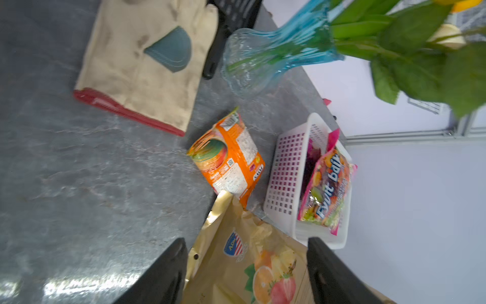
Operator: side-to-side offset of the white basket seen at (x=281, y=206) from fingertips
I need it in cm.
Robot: right 7.5 centimeters
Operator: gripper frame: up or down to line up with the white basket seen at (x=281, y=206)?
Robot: down
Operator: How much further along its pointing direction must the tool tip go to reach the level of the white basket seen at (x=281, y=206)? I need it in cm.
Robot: 20.7 centimeters
